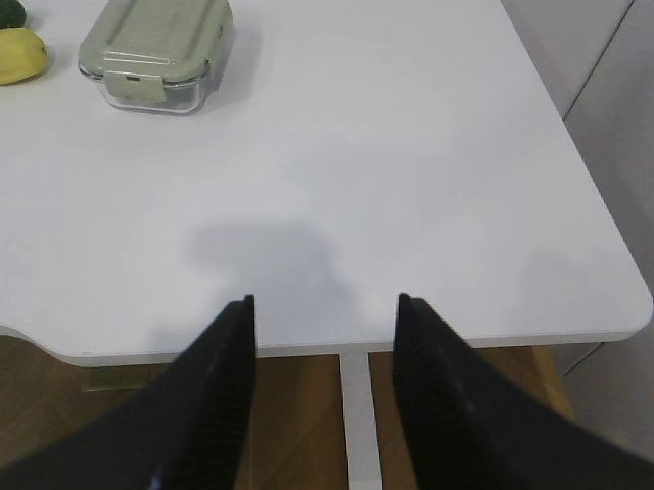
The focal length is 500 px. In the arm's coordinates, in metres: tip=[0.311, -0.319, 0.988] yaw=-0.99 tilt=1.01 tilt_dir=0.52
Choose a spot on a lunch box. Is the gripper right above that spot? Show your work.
Lunch box: pixel (156, 52)
Where the gripper would land: (289, 458)
Gap right in the picture ≈ -0.110 m
Gap up in the picture ≈ 0.286 m
Picture right, in the arm's axes = (cos(yaw), sin(yaw)) = (cos(-0.99), sin(-0.99)) = (0.549, -0.836)
Picture up, in the arm's axes = (-sin(yaw), cos(yaw)) = (0.836, 0.549)
Move = gap right × picture right + gap up × picture up = -0.110 × (0.549, -0.836) + 0.286 × (0.836, 0.549) = (0.179, 0.249) m
Goal = tip + move = (0.311, -0.319) + (0.179, 0.249) = (0.490, -0.070) m
Distance to move = √(0.179² + 0.249²) = 0.307 m
Lined up (within 0.02 m)? 0.307 ≥ 0.02, so no
